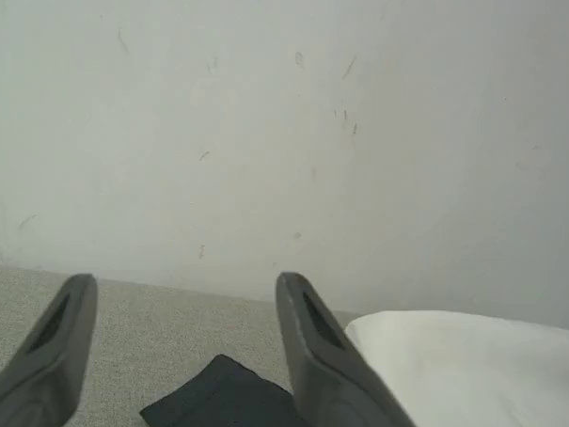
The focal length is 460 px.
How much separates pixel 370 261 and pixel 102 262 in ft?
1.22

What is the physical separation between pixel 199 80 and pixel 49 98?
0.558 feet

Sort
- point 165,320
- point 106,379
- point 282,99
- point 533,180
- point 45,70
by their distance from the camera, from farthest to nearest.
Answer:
point 533,180 > point 282,99 > point 45,70 > point 165,320 > point 106,379

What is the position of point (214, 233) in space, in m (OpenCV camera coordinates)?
(-0.092, 0.027, 0.603)

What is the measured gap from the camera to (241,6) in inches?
20.20

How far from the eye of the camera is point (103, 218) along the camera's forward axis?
55.0 centimetres

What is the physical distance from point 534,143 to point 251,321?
48.7cm

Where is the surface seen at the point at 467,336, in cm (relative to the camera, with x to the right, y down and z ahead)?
(12.1, 8.3, 33.6)

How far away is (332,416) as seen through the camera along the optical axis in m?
0.08

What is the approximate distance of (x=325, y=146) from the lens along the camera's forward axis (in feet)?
1.98

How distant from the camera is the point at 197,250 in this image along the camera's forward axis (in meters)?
0.60

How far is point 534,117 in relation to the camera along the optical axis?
677mm

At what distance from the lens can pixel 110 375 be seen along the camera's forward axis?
30.2 cm

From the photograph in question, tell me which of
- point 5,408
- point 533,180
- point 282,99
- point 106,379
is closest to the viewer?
point 5,408

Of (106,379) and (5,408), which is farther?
(106,379)

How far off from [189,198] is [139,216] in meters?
0.07

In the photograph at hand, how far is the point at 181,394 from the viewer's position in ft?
0.99

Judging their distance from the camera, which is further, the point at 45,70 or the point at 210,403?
the point at 45,70

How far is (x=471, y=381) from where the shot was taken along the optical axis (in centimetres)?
31.9

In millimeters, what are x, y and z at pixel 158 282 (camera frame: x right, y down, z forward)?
(-168, 94, 603)

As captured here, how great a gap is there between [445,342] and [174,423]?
18.6 cm

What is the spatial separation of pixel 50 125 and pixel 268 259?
326 millimetres

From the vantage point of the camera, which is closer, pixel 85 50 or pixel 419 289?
pixel 85 50
